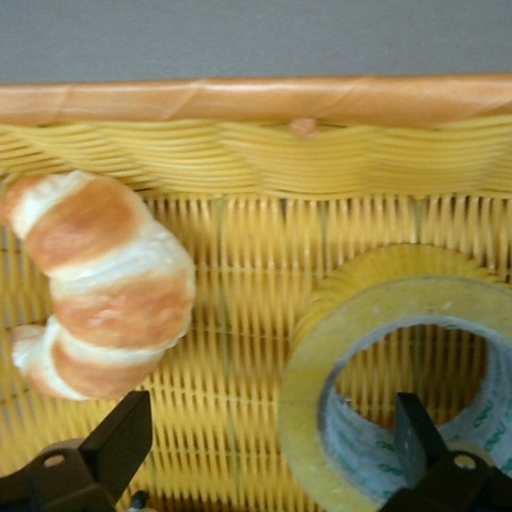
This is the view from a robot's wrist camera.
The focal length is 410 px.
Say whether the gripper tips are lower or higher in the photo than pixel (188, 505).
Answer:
Higher
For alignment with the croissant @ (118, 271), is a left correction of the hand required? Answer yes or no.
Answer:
Yes
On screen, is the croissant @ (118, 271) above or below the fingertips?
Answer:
Above
